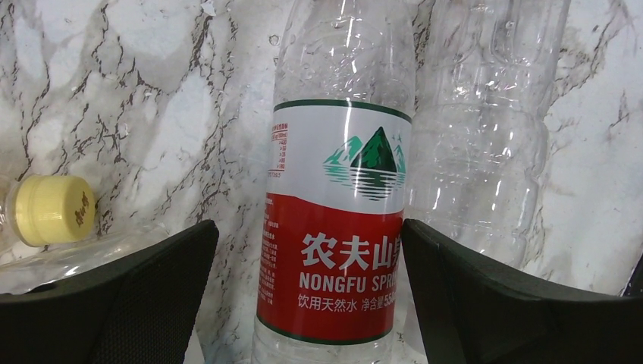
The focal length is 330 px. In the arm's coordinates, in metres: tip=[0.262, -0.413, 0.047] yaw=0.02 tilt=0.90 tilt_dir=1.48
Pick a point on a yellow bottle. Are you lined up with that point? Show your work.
Yellow bottle: pixel (48, 208)
Going straight down, the gripper lands at: (308, 226)
Offset right in the picture ~ -0.107 m
Offset up in the picture ~ 0.009 m
Picture right, in the arm's axes = (cos(yaw), sin(yaw)) = (cos(0.02), sin(0.02)) = (1.000, 0.020)
Picture up, in the arm's axes = (-sin(yaw), cos(yaw)) = (-0.020, 1.000)
Move = offset right * picture right + offset up * picture up = -0.107 * (1.000, 0.020) + 0.009 * (-0.020, 1.000) = (-0.107, 0.007) m
Goal = tip + move = (0.262, -0.413) + (-0.107, 0.007) = (0.155, -0.406) m
Distance to move = sqrt((-0.107)**2 + 0.007**2) = 0.107 m
Lined up (within 0.02 m)? 0.107 >= 0.02, so no
